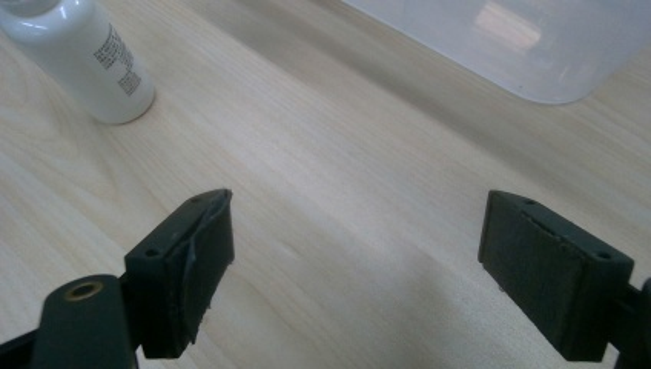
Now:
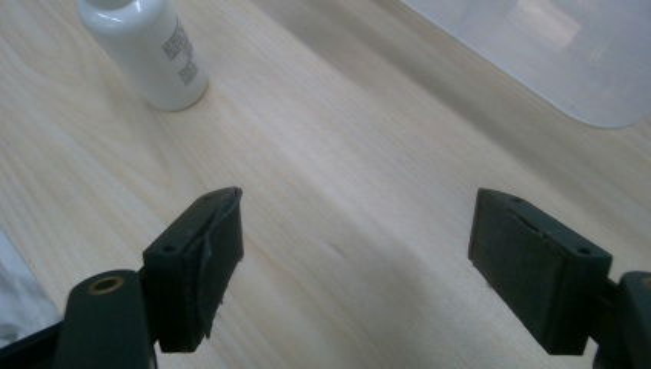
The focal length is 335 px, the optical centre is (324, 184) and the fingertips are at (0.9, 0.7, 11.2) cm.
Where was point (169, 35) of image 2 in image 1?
[101, 43]
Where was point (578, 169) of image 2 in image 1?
[532, 147]
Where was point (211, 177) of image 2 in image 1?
[159, 186]
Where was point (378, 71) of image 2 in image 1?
[326, 69]
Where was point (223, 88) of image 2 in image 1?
[171, 98]
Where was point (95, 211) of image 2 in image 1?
[37, 231]
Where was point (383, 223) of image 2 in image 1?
[338, 217]
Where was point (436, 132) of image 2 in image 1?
[388, 123]
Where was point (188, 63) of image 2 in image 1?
[128, 72]
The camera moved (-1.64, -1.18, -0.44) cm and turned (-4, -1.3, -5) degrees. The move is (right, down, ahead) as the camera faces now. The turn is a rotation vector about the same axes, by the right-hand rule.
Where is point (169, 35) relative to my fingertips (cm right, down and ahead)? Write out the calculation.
Same point in image 1: (101, 43)
Lens distortion: small
Without the rotation = (101, 43) rotated by (4, 1.3, 5) degrees = (119, -2)
Shift in x = 119 - 169 = -50 px
Pixels from centre = 119 - 324 = -205 px
Depth = (focal length * move right - pixels from centre * move ahead) / shift = (335 * (-1.64) - (-205) * (-0.44)) / (-50) = (-549.4 - 90.2) / (-50) = -639.6 / (-50) = 12.8 cm
Right of the camera = (x - centre x) * depth / focal length = (169 - 324) * 12.8 / 335 = -5.9 cm
Down from the camera = (y - centre y) * depth / focal length = (35 - 184) * 12.8 / 335 = -5.7 cm
Offset = (right, down, depth) - fingertips = (-5.9, -5.7, 12.8) - (0.9, 0.7, 11.2) = (-6.8, -6.4, 1.6) cm
Between the fingers? no
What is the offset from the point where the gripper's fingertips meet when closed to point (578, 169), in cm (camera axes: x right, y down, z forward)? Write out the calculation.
Same point in image 1: (532, 147)
Lens distortion: small
Without the rotation = (532, 147) rotated by (4, 1.3, 5) degrees = (548, 142)
Shift in x = 548 - 578 = -30 px
Pixels from centre = 548 - 324 = 224 px
Depth = (focal length * move right - pixels from centre * move ahead) / shift = (335 * (-1.64) - 224 * (-0.44)) / (-30) = (-549.4 - (-98.56)) / (-30) = -450.84 / (-30) = 15.0 cm
Right of the camera = (x - centre x) * depth / focal length = (578 - 324) * 15.0 / 335 = 11.4 cm
Down from the camera = (y - centre y) * depth / focal length = (169 - 184) * 15.0 / 335 = -0.7 cm
Offset = (right, down, depth) - fingertips = (11.4, -0.7, 15.0) - (0.9, 0.7, 11.2) = (10.5, -1.4, 3.8) cm
Between the fingers? no
